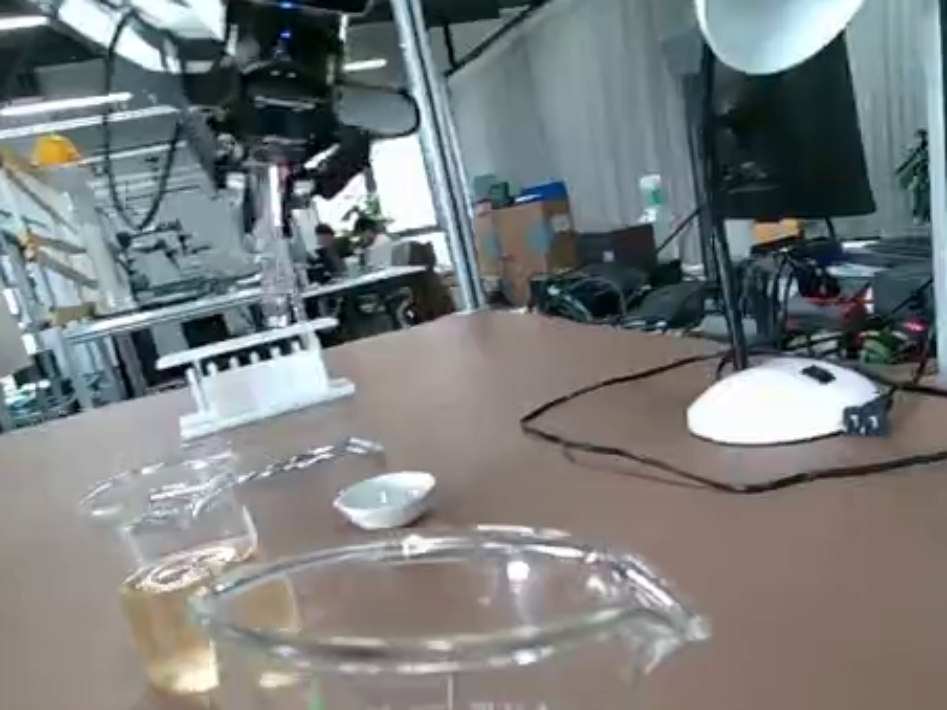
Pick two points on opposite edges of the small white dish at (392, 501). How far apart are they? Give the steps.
True size ~ 6.2 cm
Edges: (340, 511), (430, 493)
Size in the image = sqrt((430 - 340)**2 + (511 - 493)**2) = 92 px
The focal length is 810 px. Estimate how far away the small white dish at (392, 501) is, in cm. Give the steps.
Distance from the camera = focal length * true size / size in the image = 810 * 6.2 / 92 = 54.6 cm
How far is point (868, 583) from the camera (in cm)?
36.3
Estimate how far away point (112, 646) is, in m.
0.463
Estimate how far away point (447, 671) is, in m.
0.112
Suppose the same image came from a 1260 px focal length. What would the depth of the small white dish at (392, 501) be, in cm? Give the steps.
Distance from the camera = focal length * true size / size in the image = 1260 * 6.2 / 92 = 84.9 cm
